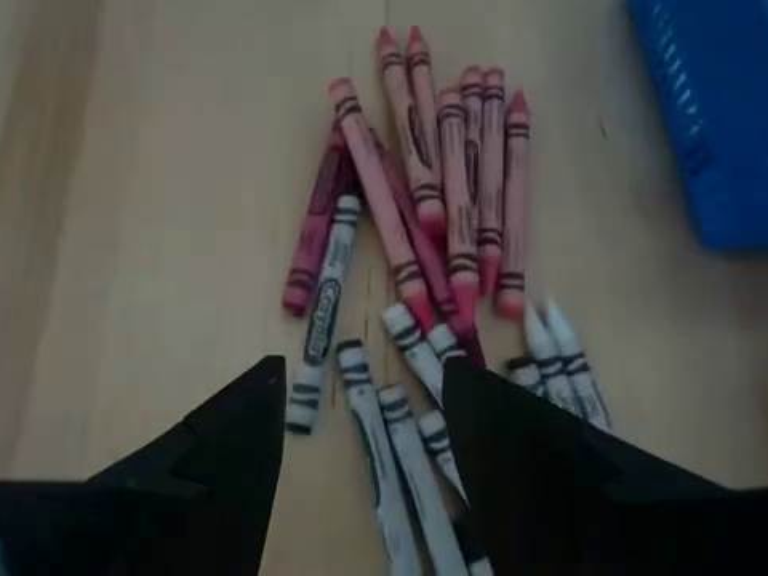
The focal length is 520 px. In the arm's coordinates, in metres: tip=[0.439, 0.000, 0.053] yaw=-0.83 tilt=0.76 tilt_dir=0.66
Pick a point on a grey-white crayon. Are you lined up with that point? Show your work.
Grey-white crayon: pixel (309, 381)
Spot straight below the gripper: (342, 424)
Offset right in the image ≈ -0.010 m
Offset up in the image ≈ 0.011 m
Image right, in the arm's axes = (cos(yaw), sin(yaw)) = (cos(-0.83), sin(-0.83)) = (0.675, -0.738)
Image up, in the arm's axes = (-sin(yaw), cos(yaw)) = (0.738, 0.675)
Move = offset right × image right + offset up × image up = -0.010 × (0.675, -0.738) + 0.011 × (0.738, 0.675) = (0.001, 0.015) m
New position = tip + move = (0.439, 0.000) + (0.001, 0.015) = (0.440, 0.015) m
Length of the move = √(0.001² + 0.015²) = 0.015 m
Lined up (within 0.02 m)? 0.015 < 0.02, so yes
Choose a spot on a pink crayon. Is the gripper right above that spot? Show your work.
Pink crayon: pixel (408, 280)
Spot straight below the gripper: (342, 424)
Offset right in the image ≈ 0.021 m
Offset up in the image ≈ 0.044 m
Image right, in the arm's axes = (cos(yaw), sin(yaw)) = (cos(-0.83), sin(-0.83)) = (0.675, -0.738)
Image up, in the arm's axes = (-sin(yaw), cos(yaw)) = (0.738, 0.675)
Move = offset right × image right + offset up × image up = 0.021 × (0.675, -0.738) + 0.044 × (0.738, 0.675) = (0.047, 0.014) m
New position = tip + move = (0.439, 0.000) + (0.047, 0.014) = (0.486, 0.014) m
Length of the move = √(0.047² + 0.014²) = 0.049 m
Lined up (within 0.02 m)? 0.049 ≥ 0.02, so no
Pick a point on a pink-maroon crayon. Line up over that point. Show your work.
Pink-maroon crayon: pixel (338, 167)
Spot straight below the gripper: (342, 424)
Offset right in the image ≈ -0.001 m
Offset up in the image ≈ 0.085 m
Image right, in the arm's axes = (cos(yaw), sin(yaw)) = (cos(-0.83), sin(-0.83)) = (0.675, -0.738)
Image up, in the arm's axes = (-sin(yaw), cos(yaw)) = (0.738, 0.675)
Move = offset right × image right + offset up × image up = -0.001 × (0.675, -0.738) + 0.085 × (0.738, 0.675) = (0.062, 0.058) m
New position = tip + move = (0.439, 0.000) + (0.062, 0.058) = (0.501, 0.058) m
Length of the move = √(0.062² + 0.058²) = 0.085 m
Lined up to begin with (within 0.02 m)? 0.085 ≥ 0.02, so no
